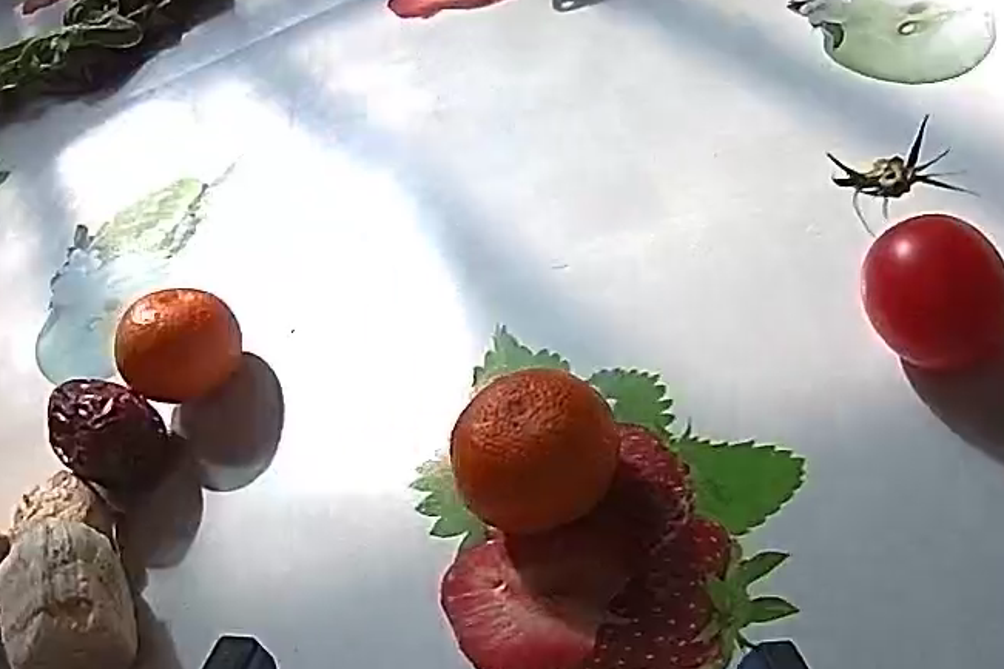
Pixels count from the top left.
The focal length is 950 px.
Which of the two gets the smaller horizontal pixel coordinate, the tangerine at (535, 440) or the beige chunk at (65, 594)?

the beige chunk

To pan the camera from the beige chunk toward the tangerine at (535, 440), which way should it turn, left or right?

right

